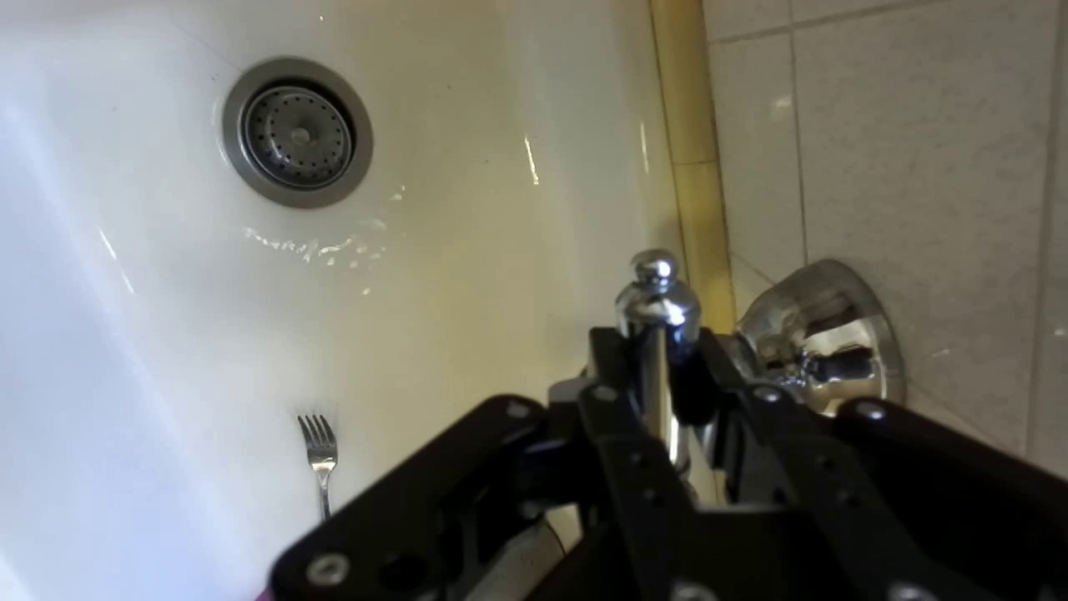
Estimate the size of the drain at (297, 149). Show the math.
Physical size: about 11.9 cm
Endpoints: (297, 58), (297, 207)
Size in pixels = 207 - 58 = 149 px
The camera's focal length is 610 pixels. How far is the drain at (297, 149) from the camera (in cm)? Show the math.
Depth = focal length * physical size / size in pixels = 610 * 11.9 / 149 = 48.7 cm
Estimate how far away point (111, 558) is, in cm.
52.3
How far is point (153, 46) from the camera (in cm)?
47.2
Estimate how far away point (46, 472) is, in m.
0.477
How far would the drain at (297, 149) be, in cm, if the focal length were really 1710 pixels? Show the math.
Depth = focal length * physical size / size in pixels = 1710 * 11.9 / 149 = 136.6 cm
